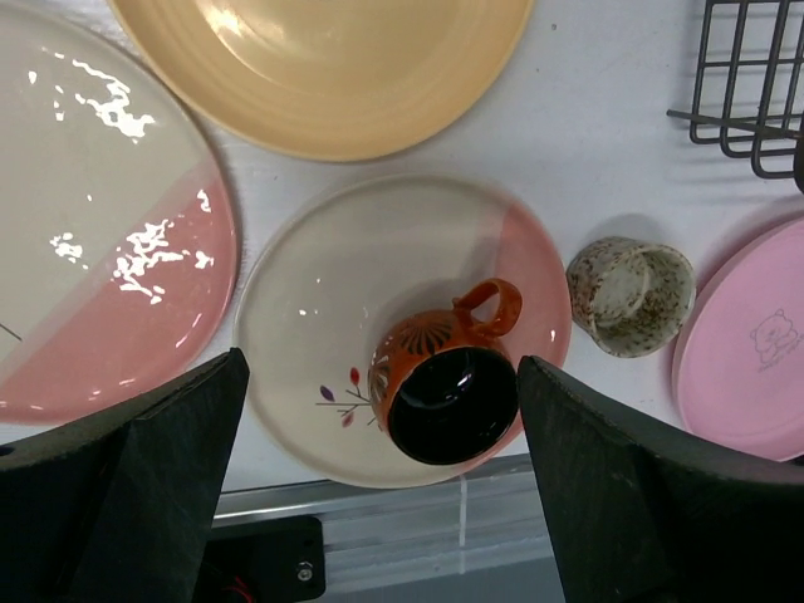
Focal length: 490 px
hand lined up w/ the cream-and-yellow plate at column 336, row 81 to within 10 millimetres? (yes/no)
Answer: No.
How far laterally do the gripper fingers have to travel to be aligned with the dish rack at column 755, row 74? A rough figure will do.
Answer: 219 millimetres right.
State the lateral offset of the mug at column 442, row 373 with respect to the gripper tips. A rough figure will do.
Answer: 31 millimetres right.
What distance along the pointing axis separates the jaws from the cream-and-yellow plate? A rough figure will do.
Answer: 165 millimetres.
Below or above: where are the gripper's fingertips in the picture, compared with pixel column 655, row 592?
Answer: Above.
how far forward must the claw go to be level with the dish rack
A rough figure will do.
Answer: 218 millimetres.
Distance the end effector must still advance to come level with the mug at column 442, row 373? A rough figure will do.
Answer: 76 millimetres.
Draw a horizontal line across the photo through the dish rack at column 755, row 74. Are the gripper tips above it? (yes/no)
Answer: No.
